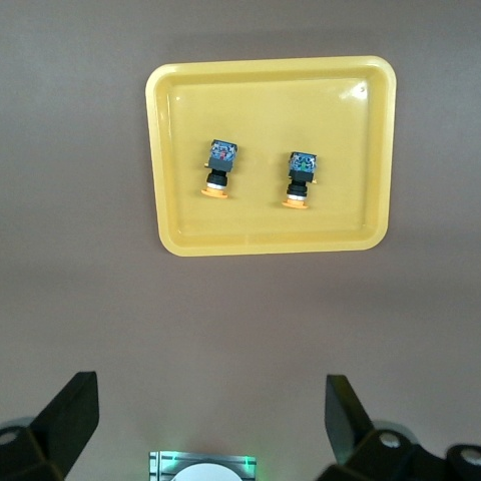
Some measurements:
The real-world width of the yellow tray is close to 13.1 inches.
